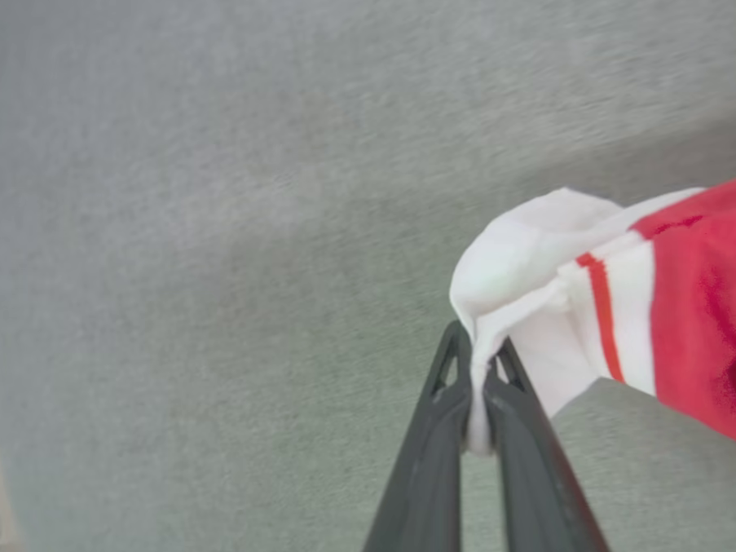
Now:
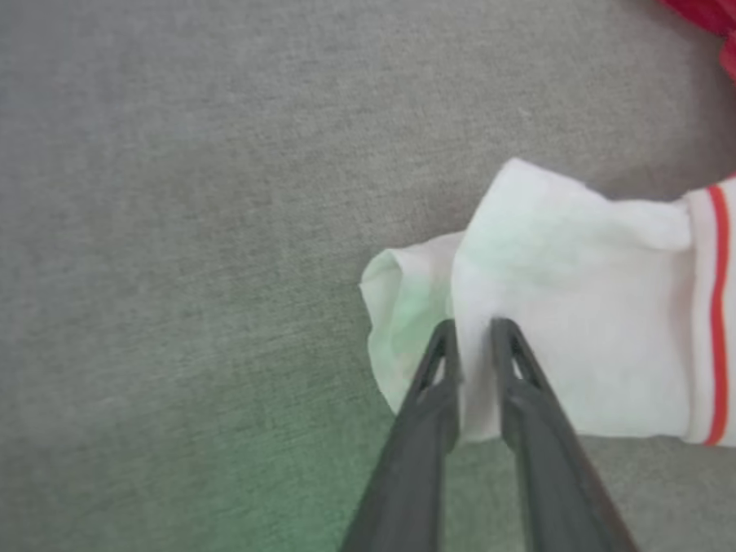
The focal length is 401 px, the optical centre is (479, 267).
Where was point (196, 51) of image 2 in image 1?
[531, 54]
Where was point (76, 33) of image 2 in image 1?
[429, 39]
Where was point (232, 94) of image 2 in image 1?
[568, 97]
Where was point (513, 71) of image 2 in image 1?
out of view
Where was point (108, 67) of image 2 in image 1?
[463, 73]
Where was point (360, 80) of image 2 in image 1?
[678, 76]
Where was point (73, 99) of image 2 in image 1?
[443, 104]
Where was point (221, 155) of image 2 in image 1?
[566, 156]
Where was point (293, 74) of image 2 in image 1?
[617, 74]
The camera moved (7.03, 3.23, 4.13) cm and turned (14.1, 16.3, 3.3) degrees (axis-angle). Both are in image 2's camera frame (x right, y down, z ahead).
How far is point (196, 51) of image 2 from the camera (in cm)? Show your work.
Same point in image 1: (531, 54)
Lens distortion: too large to triangulate
Estimated depth ≈ 14.0 cm
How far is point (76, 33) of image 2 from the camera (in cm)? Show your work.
Same point in image 1: (429, 39)
Lens distortion: too large to triangulate
Estimated depth ≈ 13.7 cm
